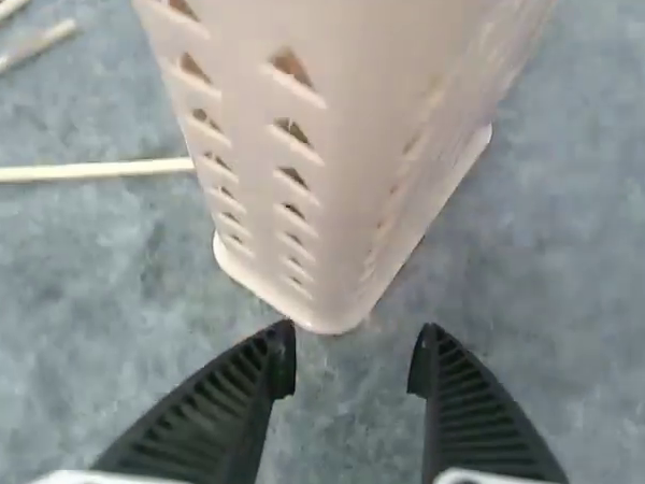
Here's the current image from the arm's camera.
**Question:** Measure the straight-line distance from point (553, 56) to point (640, 225). Give it in inches. A rough figure will do.
**Answer:** 4 inches

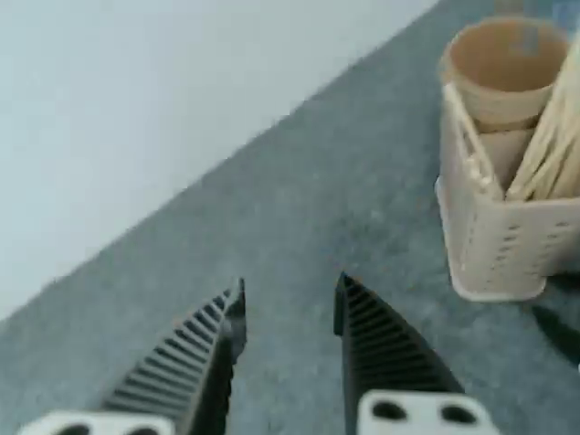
**Question:** Measure the straight-line distance from point (64, 57) to point (195, 385). Give it in inches. A rough figure will do.
**Answer:** 15 inches

